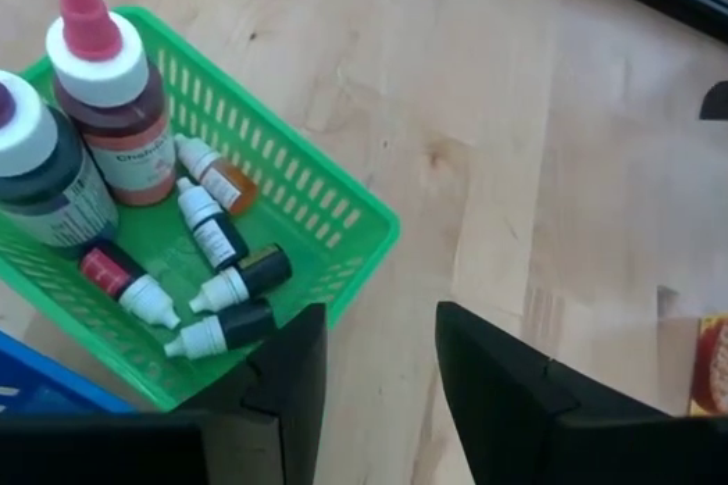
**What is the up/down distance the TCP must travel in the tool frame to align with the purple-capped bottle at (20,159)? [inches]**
up 1.3 inches

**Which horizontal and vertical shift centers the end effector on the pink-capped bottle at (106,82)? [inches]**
left 3.1 inches; up 2.1 inches

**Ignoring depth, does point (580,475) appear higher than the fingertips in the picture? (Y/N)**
N

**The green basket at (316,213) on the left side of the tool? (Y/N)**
Y

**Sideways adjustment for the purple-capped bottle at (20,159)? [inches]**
left 3.9 inches

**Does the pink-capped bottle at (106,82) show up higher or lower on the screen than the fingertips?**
higher

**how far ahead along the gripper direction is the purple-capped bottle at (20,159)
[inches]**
approximately 1.1 inches

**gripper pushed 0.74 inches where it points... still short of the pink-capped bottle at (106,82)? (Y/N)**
Y

